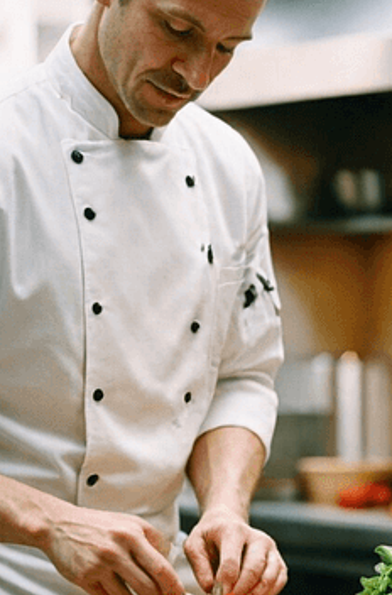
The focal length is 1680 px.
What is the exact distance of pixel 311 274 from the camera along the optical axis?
187 inches

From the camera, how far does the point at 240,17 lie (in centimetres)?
224

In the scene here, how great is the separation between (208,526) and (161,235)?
0.48 meters

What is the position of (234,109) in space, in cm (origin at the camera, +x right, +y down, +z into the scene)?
(10, -51, 455)

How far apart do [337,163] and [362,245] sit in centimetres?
25

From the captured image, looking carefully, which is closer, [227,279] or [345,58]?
[227,279]

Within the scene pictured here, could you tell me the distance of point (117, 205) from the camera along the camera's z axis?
2.45 m

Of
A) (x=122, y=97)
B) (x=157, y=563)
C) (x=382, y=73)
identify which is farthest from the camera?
(x=382, y=73)

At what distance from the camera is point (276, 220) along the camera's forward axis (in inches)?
179

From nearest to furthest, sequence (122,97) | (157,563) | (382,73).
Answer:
(157,563), (122,97), (382,73)

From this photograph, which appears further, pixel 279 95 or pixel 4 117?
pixel 279 95

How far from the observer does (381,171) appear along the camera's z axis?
4745 millimetres

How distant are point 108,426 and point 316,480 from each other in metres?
2.01

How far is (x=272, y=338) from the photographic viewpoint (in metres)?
2.69

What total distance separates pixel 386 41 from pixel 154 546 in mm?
2244

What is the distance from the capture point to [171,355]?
2470 millimetres

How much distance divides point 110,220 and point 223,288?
0.25 meters

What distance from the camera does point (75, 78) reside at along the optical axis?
2443 millimetres

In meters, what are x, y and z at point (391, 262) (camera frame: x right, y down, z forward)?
(0.55, -0.10, 4.77)

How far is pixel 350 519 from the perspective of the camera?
3981 millimetres

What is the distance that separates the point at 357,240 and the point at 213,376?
2309 mm

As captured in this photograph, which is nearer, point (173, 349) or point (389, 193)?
point (173, 349)

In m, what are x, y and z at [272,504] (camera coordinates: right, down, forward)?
(0.20, 0.53, 4.29)
